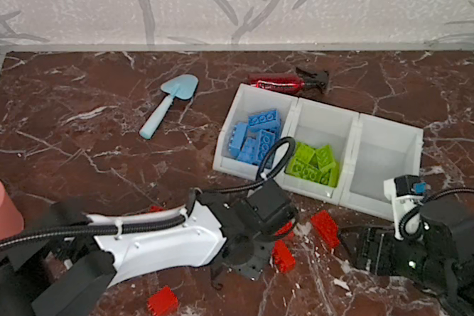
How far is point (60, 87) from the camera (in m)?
1.162
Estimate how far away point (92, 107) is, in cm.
112.4
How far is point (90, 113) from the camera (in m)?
1.120
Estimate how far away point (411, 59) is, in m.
1.218
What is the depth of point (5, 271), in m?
0.491
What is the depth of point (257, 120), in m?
1.054
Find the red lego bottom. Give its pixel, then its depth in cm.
(163, 302), 84.0 cm
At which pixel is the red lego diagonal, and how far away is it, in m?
(325, 224), 0.928 m
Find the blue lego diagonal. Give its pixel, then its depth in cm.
(237, 136), 104.2 cm
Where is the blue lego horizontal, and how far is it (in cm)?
(271, 119), 104.3 cm
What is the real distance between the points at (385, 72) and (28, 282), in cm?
92.5
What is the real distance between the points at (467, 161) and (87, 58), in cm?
84.9
